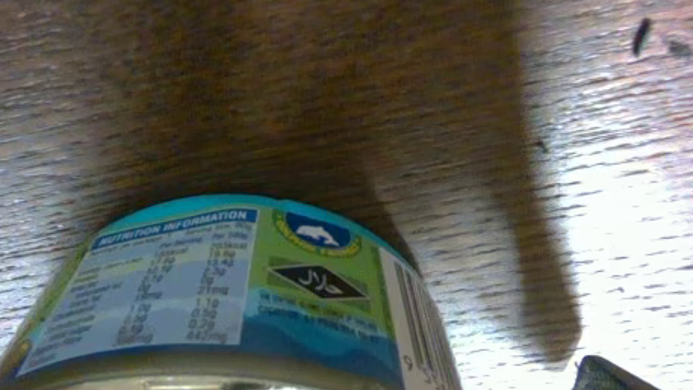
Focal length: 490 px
So how far away from us is the point at x=407, y=21 in this picture? [millimeters] No need to be exact. Format: JSON Answer: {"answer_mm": 64}
Could you estimate how far the point at x=515, y=44 is from the camera? [millimeters] No need to be exact. Format: JSON Answer: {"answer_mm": 67}
What's the z-distance of the point at x=621, y=263 from the camera? [millimeters] No need to be exact. Format: JSON Answer: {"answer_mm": 89}
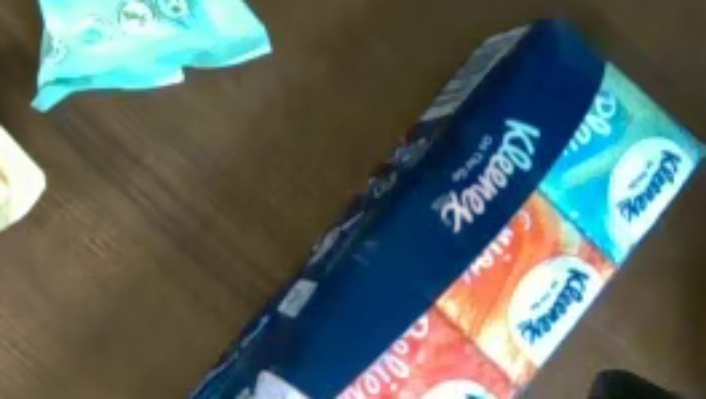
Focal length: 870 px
So how far away from us is the point at x=255, y=320 in this picture? [millimeters] No need to be exact. Format: JSON Answer: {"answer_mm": 325}
Could you estimate how far the point at x=643, y=231 is from the camera? [millimeters] No need to be exact. Format: JSON Answer: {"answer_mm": 321}
What's the z-distance of the point at x=116, y=317 from the camera? [millimeters] No need to be exact. Format: JSON Answer: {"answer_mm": 312}
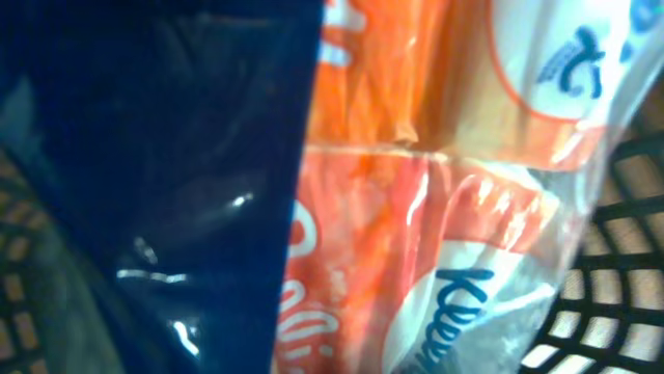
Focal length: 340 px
So how far away from us is the point at x=579, y=292 in this picture? [millimeters] No need to be exact. Format: JSON Answer: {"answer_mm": 238}
Could you estimate how far the point at x=609, y=277 is from the camera? [millimeters] No need to be exact. Format: JSON Answer: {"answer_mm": 222}
What's the z-distance of the point at x=608, y=224 from the camera? [millimeters] No need to be exact. Format: JSON Answer: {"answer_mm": 216}
